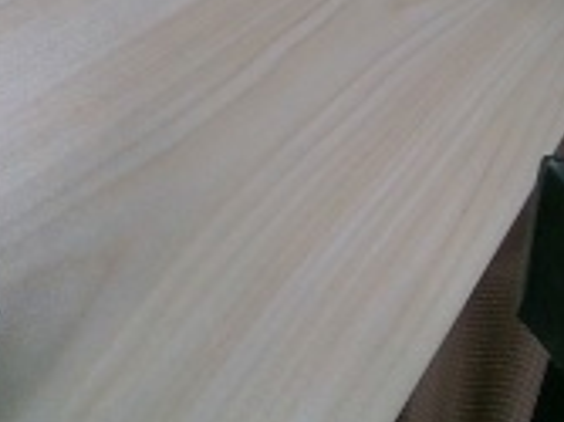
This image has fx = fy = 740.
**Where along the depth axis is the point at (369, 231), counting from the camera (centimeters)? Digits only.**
19.7

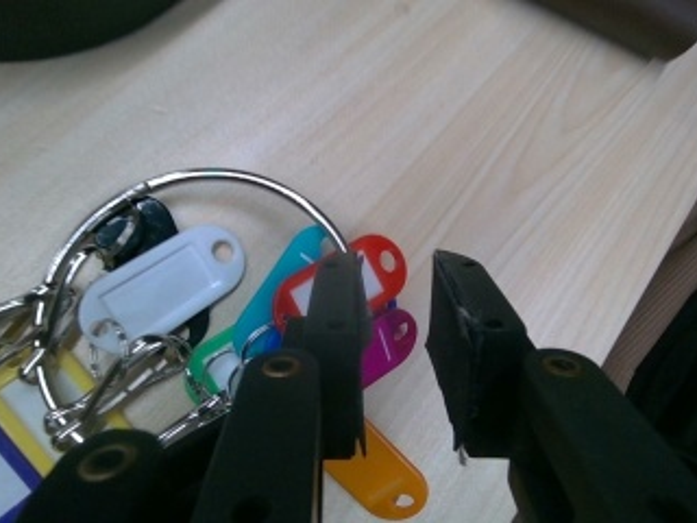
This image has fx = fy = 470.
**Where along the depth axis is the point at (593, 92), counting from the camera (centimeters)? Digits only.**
20.4

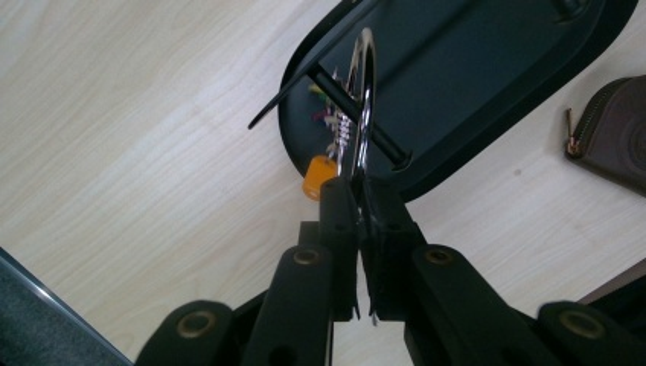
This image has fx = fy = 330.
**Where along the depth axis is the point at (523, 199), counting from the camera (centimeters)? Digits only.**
29.9

